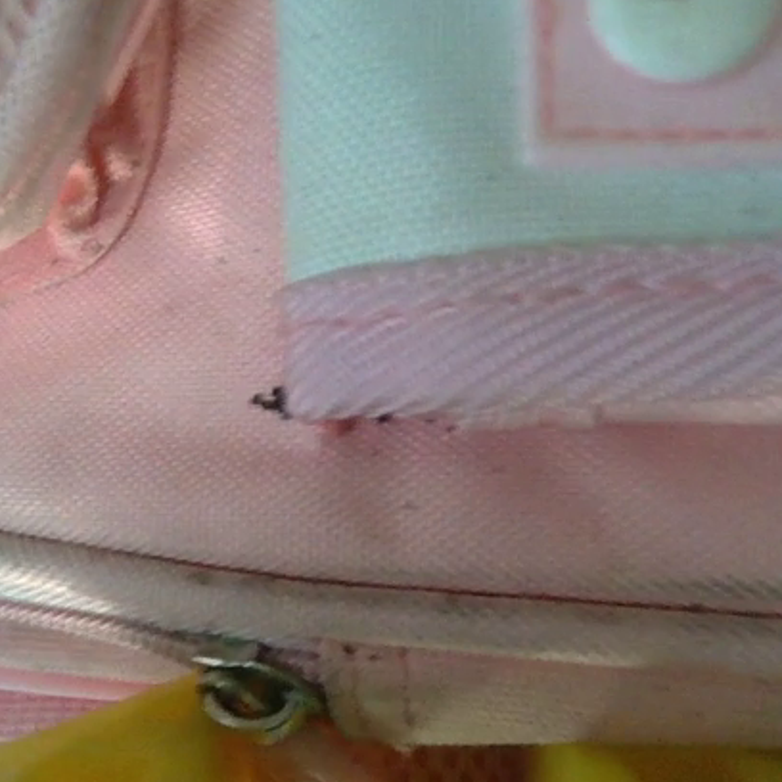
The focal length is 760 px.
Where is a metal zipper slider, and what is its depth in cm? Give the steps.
Position in the image: (253, 692)
Opposite edges: (197, 657), (299, 725)
Apparent span = sqrt((299 - 197)**2 + (725 - 657)**2) = 123 px
Actual span ~ 1.1 cm
Distance from the camera = focal length * actual span / apparent span = 760 * 1.1 / 123 = 6.8 cm
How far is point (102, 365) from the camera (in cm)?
7.1
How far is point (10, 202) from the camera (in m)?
0.065
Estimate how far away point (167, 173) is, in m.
0.069
